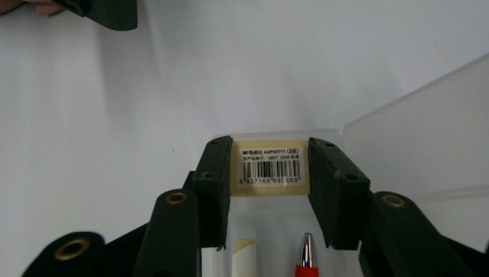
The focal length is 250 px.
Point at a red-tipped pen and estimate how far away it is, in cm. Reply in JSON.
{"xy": [306, 253], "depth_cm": 12.9}
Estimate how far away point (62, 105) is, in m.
0.17
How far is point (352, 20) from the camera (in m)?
0.19
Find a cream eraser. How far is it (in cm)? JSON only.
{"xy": [270, 165], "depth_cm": 8.8}
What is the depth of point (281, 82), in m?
0.17
